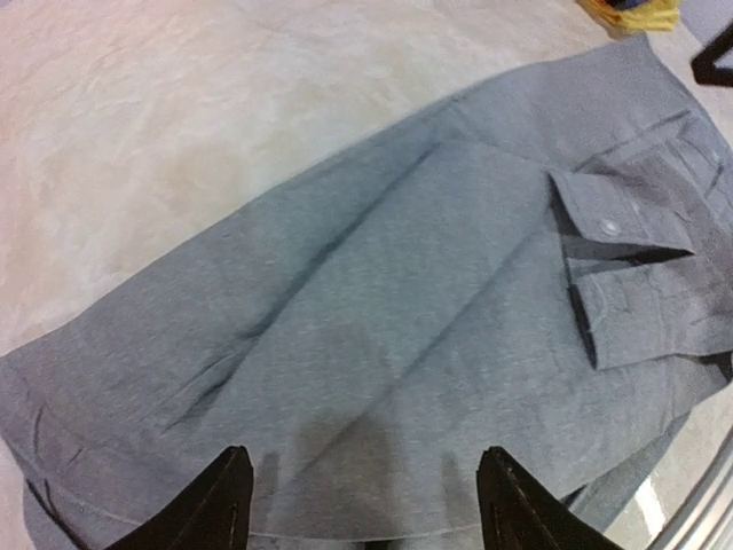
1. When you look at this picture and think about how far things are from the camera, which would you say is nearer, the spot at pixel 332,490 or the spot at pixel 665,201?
the spot at pixel 332,490
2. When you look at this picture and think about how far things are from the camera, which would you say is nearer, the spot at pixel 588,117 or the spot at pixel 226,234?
the spot at pixel 226,234
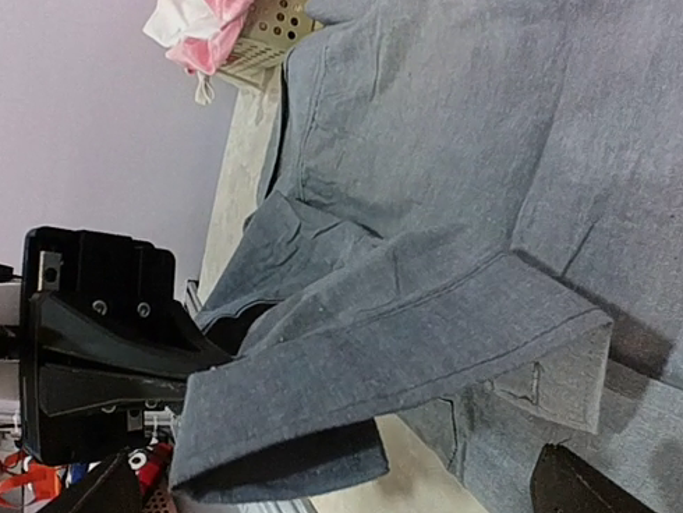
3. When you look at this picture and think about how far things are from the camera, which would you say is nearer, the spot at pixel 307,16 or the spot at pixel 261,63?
the spot at pixel 307,16
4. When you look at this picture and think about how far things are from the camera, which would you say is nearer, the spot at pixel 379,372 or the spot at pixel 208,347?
the spot at pixel 379,372
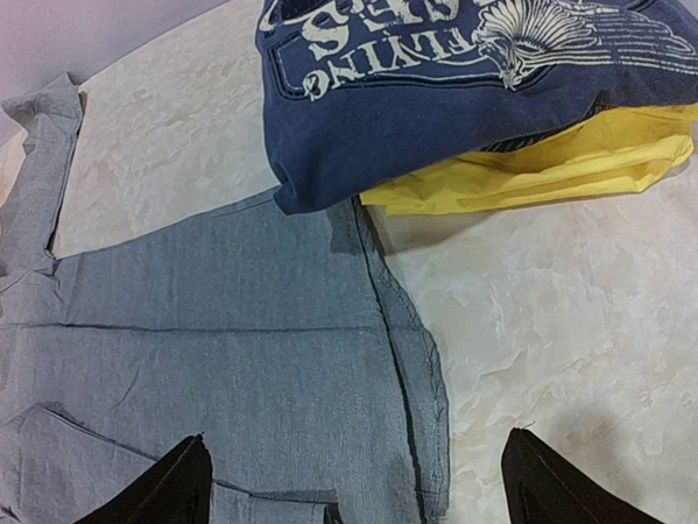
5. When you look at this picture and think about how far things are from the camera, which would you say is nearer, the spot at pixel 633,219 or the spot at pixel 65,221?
the spot at pixel 633,219
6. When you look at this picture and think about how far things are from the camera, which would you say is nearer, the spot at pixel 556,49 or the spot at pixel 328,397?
the spot at pixel 556,49
